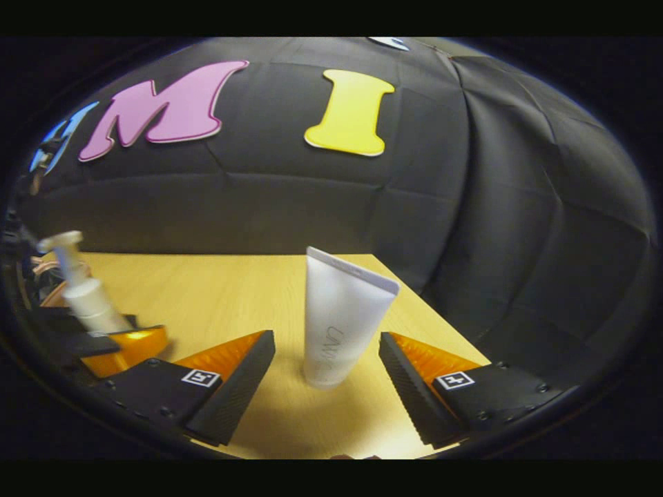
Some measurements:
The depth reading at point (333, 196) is 428 millimeters.
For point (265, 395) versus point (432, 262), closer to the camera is point (265, 395).
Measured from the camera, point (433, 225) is 542 millimeters away.
